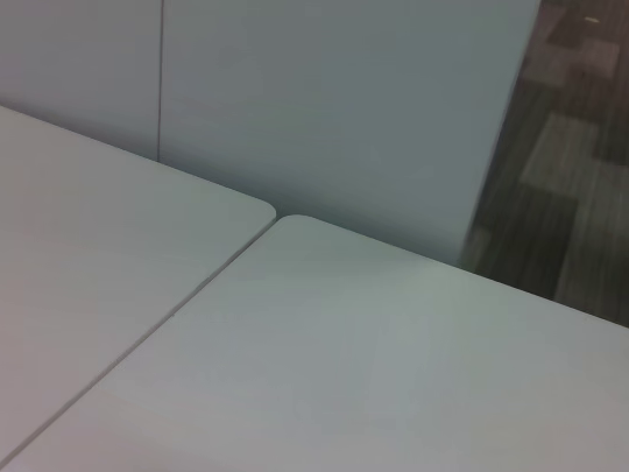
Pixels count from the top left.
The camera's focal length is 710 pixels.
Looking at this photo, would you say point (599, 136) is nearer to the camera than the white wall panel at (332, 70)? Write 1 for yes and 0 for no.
0
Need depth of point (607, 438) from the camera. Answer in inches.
I'd say 22.5 inches.
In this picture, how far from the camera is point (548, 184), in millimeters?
Somewhere near 2683 millimeters.
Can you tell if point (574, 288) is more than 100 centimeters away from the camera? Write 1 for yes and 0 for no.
1
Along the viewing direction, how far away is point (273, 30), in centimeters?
The camera is 75.6 centimeters from point (273, 30).
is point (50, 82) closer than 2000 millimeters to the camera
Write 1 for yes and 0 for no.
1
